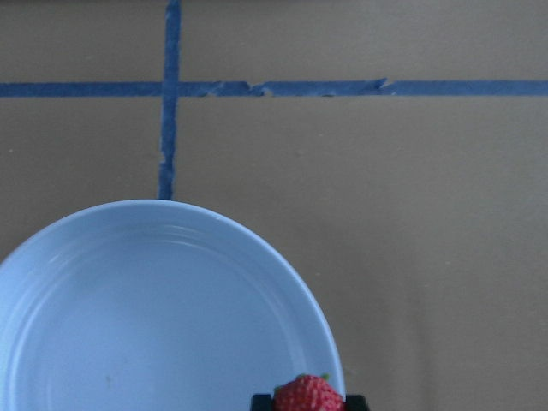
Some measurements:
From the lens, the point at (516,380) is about twenty-two centimetres away.
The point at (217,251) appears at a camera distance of twenty-three centimetres.
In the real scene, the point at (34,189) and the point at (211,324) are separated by fourteen centimetres, point to point.
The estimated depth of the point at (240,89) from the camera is twenty-five centimetres.
